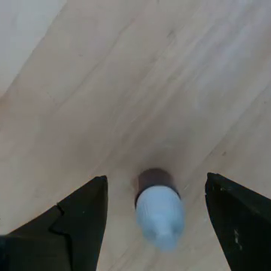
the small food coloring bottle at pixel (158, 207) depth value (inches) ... 3.4
